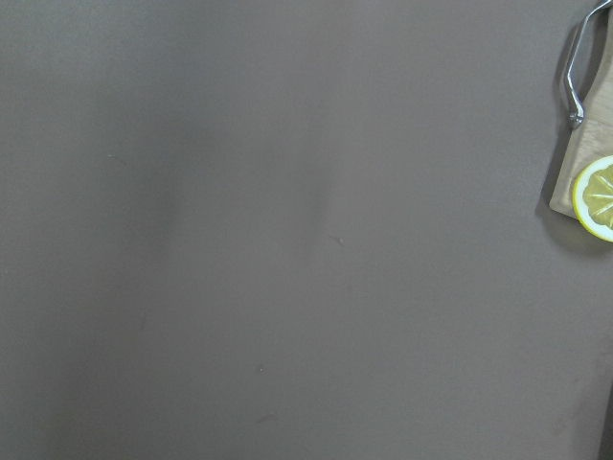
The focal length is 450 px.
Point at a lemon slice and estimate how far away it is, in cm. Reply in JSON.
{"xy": [592, 192], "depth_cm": 28.4}
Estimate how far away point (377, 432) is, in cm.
28.3
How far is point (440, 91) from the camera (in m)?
0.320
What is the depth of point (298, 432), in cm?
28.4
